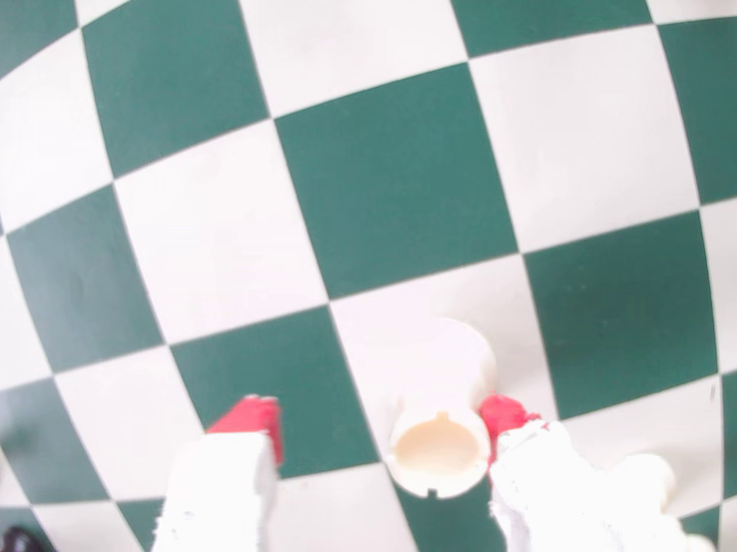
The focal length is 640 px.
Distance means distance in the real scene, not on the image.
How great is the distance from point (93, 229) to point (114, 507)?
0.242 ft

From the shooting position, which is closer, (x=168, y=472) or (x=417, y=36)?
(x=417, y=36)

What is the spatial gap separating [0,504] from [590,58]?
0.202 metres

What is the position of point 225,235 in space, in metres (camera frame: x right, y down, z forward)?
(-0.028, -0.008, 0.121)

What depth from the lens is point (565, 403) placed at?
0.121 metres

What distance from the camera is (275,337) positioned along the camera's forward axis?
124 mm

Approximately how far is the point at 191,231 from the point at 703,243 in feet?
0.333

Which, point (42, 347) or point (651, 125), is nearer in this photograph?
point (651, 125)

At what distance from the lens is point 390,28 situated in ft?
0.352

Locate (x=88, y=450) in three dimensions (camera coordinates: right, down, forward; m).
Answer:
(-0.072, 0.043, 0.139)

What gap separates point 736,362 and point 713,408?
1.2cm

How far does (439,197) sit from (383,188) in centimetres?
1.0

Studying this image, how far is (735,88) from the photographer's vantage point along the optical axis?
101 millimetres

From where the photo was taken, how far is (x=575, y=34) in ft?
0.339

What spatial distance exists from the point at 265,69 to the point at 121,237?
0.046m

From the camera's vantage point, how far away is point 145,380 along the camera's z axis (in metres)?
0.131

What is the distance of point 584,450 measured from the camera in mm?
123

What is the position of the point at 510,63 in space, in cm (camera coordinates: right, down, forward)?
(2.5, -3.9, 10.6)

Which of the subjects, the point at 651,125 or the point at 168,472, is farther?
the point at 168,472

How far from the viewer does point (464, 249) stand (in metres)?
0.116

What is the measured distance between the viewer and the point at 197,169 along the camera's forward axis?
0.118m
